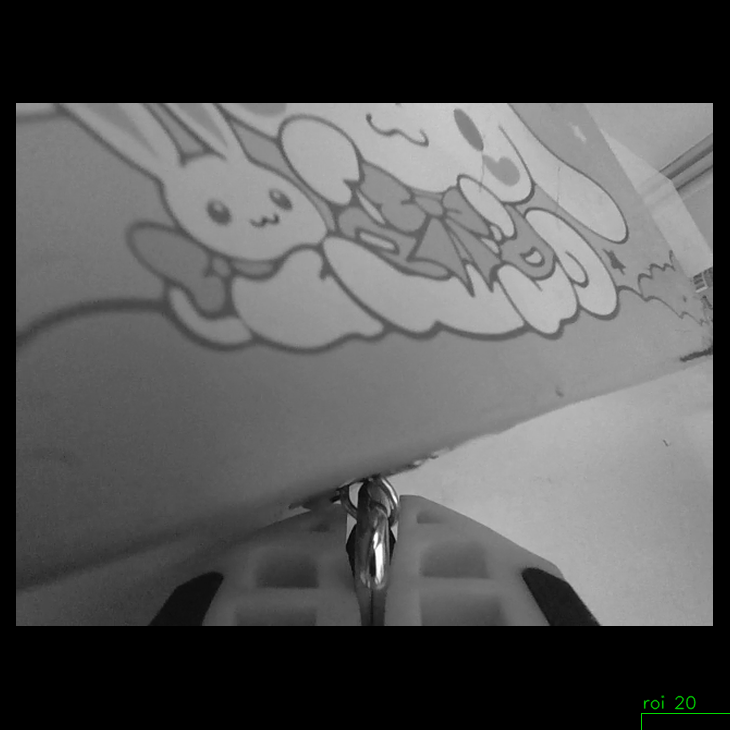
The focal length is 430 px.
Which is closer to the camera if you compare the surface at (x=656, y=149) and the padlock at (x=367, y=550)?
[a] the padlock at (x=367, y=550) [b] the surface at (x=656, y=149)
[a]
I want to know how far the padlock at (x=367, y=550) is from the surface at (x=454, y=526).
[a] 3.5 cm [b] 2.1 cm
[b]
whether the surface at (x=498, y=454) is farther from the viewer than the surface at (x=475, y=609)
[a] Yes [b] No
[a]
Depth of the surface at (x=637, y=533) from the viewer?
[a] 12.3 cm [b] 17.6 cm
[b]
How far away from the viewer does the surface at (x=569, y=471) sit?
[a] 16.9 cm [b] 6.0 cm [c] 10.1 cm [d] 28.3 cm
[a]
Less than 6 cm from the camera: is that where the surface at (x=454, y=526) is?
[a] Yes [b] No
[b]
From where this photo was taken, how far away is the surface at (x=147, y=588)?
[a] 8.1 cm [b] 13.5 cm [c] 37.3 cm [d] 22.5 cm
[a]
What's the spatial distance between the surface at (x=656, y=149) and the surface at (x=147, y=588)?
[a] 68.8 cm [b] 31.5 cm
[a]
